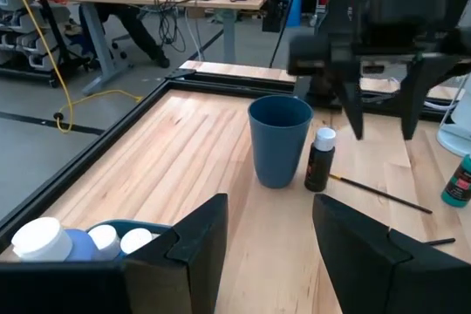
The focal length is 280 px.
Q: does the dark paint bottle at <323, 148> fall within 20 in of gripper tips
Answer yes or no.
A: Yes
Q: Give the horizontal offset in the image from the fingertips to the dark blue round cup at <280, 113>. Reply in plain English.
A: 1.5 in to the right to line up with the dark blue round cup.
Q: The dark blue round cup is how far from the camera? Answer in a sentence.
A: It's 16.4 in away.
